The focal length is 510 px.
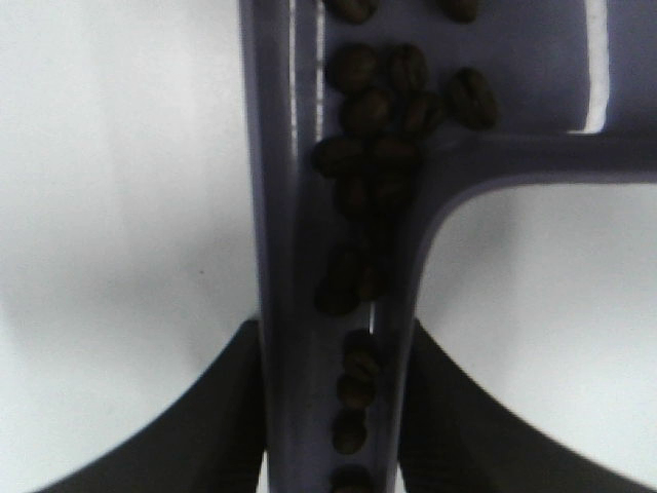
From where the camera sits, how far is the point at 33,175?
0.105 metres

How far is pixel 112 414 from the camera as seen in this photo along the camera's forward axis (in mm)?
132

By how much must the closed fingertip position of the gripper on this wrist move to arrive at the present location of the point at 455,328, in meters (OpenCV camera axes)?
(0.032, -0.006, 0.004)

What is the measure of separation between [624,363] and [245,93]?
115 millimetres

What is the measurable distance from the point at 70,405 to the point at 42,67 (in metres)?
0.084

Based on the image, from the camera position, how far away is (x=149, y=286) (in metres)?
0.117

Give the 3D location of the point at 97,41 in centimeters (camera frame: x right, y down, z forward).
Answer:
(-4.3, -3.4, 9.5)

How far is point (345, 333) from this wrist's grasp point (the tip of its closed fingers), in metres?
0.007

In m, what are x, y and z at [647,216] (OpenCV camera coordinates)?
(0.071, -0.002, 0.114)

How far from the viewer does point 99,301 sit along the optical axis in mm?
118

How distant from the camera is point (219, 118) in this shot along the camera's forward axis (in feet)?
0.334

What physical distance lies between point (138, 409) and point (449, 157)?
10.0 centimetres

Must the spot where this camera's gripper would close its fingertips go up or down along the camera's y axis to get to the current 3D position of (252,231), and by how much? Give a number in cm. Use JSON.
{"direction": "up", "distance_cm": 3.0}

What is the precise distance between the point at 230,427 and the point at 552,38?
9.4cm

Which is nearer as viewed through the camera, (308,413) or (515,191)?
(515,191)

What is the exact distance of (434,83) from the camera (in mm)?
104

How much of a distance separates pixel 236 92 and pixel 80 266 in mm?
53

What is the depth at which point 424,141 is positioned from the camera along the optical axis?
0.353 ft

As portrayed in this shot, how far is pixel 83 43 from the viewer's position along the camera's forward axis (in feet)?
0.312

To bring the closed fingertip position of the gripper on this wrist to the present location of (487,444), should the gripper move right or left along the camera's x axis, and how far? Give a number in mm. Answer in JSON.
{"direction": "right", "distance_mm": 22}

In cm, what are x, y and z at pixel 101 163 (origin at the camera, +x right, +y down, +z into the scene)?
(-4.6, -1.2, 10.5)

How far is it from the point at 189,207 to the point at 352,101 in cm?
4.1

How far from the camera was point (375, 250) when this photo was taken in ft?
0.373

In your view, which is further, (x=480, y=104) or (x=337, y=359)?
(x=337, y=359)
